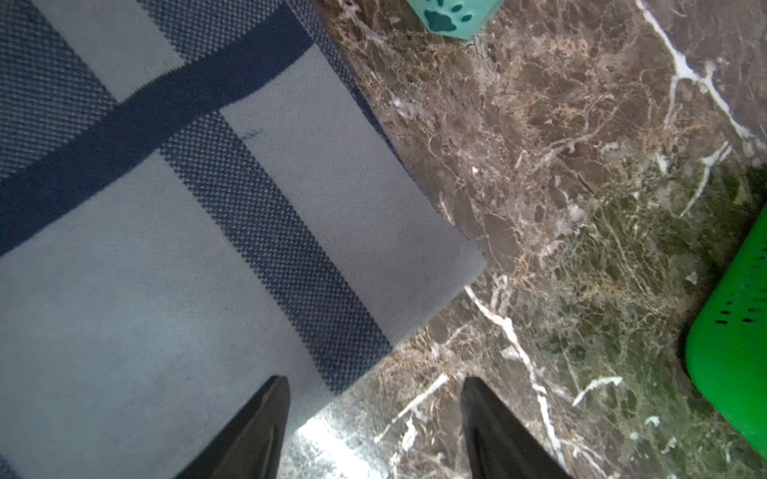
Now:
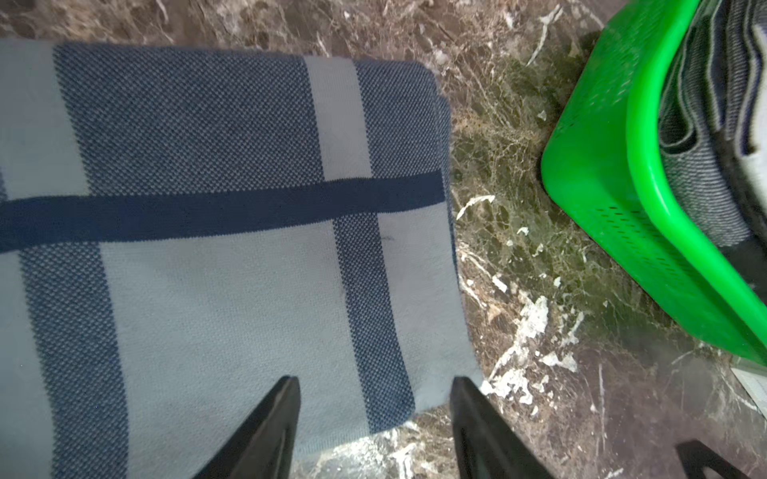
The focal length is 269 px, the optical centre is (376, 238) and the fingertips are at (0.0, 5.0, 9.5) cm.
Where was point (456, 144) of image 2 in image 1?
[582, 315]
